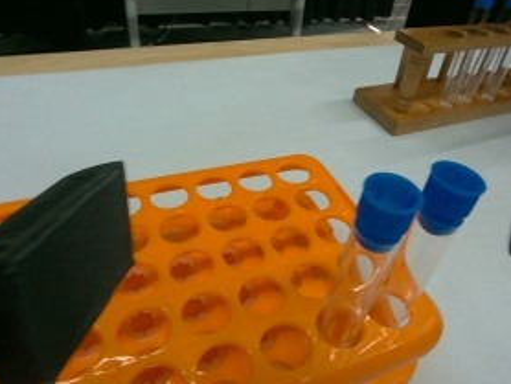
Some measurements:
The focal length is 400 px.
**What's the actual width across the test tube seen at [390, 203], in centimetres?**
~1.4 cm

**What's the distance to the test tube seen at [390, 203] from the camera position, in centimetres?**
~11.0 cm

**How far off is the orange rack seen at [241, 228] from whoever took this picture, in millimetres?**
~184 mm

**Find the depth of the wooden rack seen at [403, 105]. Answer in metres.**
~0.357 m

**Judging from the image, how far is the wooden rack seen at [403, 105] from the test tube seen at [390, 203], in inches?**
~10.5 in

